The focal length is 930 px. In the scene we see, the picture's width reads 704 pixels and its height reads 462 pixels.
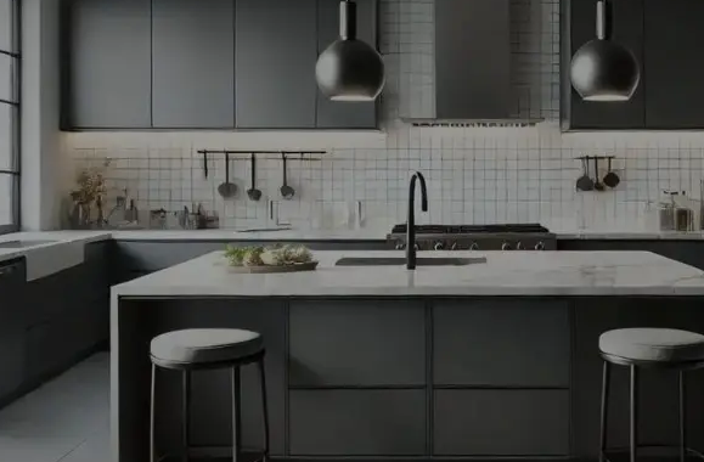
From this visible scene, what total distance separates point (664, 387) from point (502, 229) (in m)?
2.62

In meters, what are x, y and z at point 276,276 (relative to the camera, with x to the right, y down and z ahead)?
(-0.29, 0.18, 3.67)

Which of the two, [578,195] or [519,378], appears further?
[578,195]

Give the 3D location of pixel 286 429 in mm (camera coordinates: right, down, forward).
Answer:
(-252, 772, 3688)

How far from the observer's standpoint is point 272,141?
6787mm

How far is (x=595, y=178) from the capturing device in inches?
262

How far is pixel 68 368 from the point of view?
19.1 ft

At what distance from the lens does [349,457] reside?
3.68m

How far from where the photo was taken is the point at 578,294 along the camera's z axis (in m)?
3.33

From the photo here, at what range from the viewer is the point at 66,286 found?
5.60 meters

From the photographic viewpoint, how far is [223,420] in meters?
3.74

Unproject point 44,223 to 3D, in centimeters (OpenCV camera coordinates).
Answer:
(-205, -6, 637)

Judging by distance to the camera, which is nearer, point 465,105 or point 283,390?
point 283,390

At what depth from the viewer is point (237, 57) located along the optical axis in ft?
20.9

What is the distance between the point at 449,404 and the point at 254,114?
3.30 metres

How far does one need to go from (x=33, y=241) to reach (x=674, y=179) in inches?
171

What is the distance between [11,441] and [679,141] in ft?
15.7

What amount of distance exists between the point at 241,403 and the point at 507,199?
11.6ft

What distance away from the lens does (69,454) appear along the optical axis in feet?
13.4

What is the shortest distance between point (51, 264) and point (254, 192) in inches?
71.7

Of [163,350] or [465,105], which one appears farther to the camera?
[465,105]
